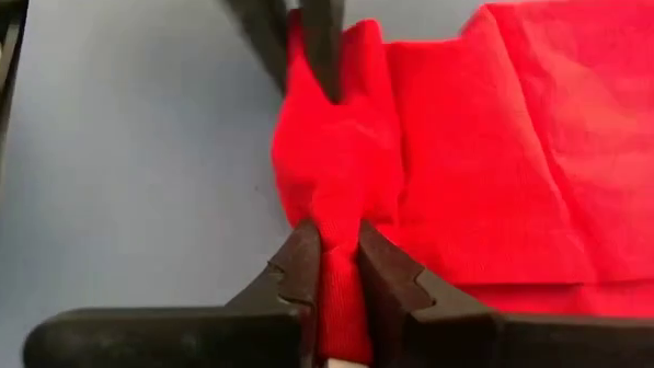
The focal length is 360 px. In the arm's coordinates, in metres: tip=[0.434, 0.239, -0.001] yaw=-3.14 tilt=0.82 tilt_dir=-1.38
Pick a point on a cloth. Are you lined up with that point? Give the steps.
Cloth: pixel (480, 149)
Where the gripper would land if lowered vertically: (339, 232)
Error right in the image ≈ 0.049 m
Error up in the image ≈ 0.030 m
Image right, in the arm's axes = (cos(yaw), sin(yaw)) = (cos(-3.14), sin(-3.14)) = (-1.000, -0.002)
Image up, in the arm's axes = (-sin(yaw), cos(yaw)) = (0.002, -1.000)
Move = error right · image right + error up · image up = 0.049 · (-1.000, -0.002) + 0.030 · (0.002, -1.000) = (-0.049, -0.030) m
Target = tip + move = (0.434, 0.239) + (-0.049, -0.030) = (0.385, 0.209) m
Distance to move = √((-0.049)² + (-0.030)²) = 0.057 m
Lined up (within 0.02 m)? 0.057 ≥ 0.02, so no
